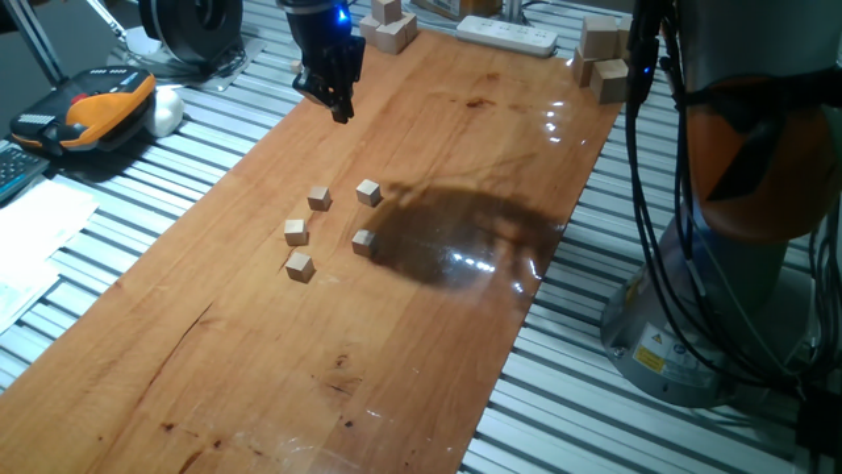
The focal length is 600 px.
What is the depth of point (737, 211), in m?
0.50
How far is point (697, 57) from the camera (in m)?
0.49
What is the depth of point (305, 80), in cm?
74.1
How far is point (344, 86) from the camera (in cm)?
80.0
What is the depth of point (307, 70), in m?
0.74
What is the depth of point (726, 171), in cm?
49.5
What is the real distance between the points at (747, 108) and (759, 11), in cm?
7.1
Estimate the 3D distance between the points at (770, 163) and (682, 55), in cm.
11.6
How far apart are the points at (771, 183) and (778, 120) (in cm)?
5.0
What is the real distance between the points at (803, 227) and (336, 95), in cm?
54.8
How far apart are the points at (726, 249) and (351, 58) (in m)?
0.52
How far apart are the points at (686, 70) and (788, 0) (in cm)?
8.9
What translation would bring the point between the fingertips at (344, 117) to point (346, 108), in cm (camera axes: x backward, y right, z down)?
2.0, 0.6, -0.9
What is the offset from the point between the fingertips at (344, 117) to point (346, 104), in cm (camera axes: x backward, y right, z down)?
2.0, 0.6, -1.4
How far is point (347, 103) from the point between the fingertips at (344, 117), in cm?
2.7
